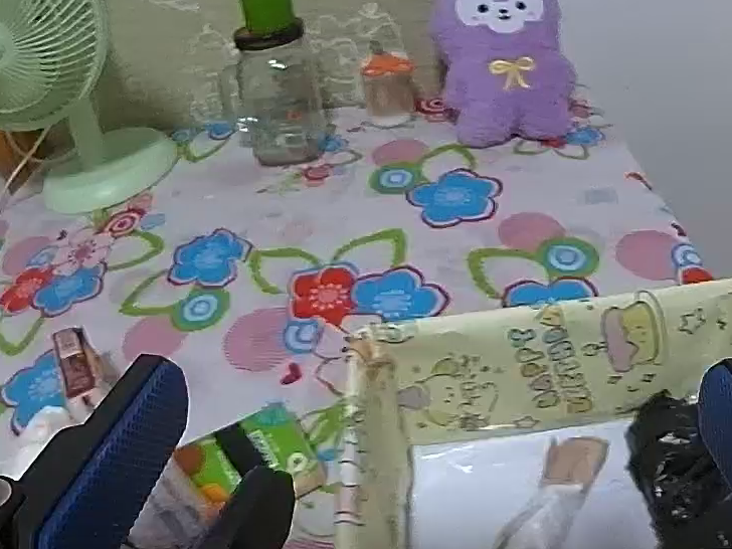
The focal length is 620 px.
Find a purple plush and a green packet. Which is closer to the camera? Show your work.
Purple plush: at (510, 79), depth ≈ 59.7 cm
Green packet: at (270, 428), depth ≈ 31.2 cm
Compare the depths: 31.2 < 59.7
Closer to the camera: green packet
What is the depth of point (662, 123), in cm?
79.7
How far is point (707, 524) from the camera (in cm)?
22.1
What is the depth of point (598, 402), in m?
0.296
